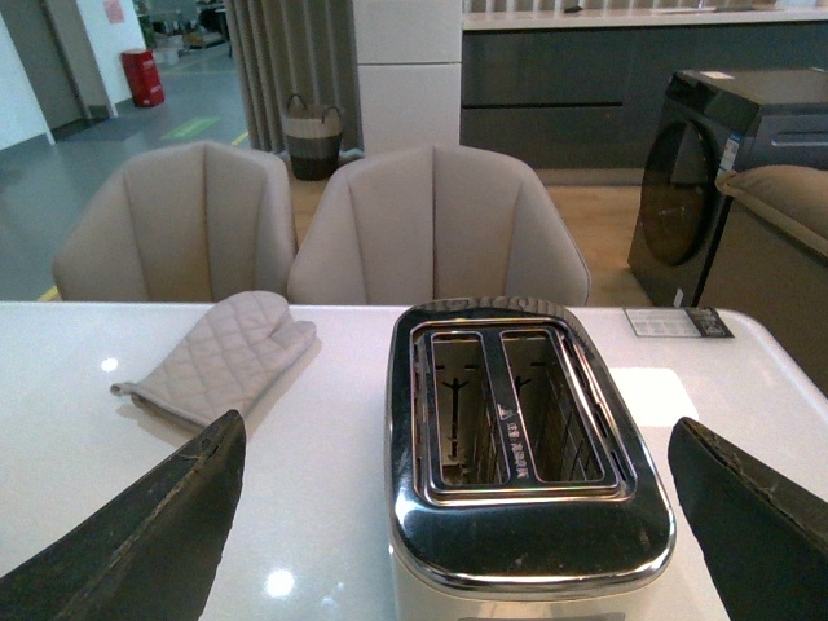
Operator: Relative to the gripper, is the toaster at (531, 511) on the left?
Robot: No.
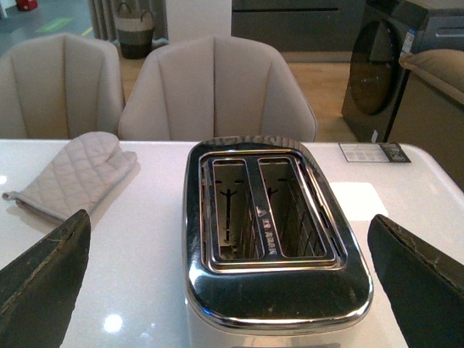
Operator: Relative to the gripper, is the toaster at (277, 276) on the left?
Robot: No.
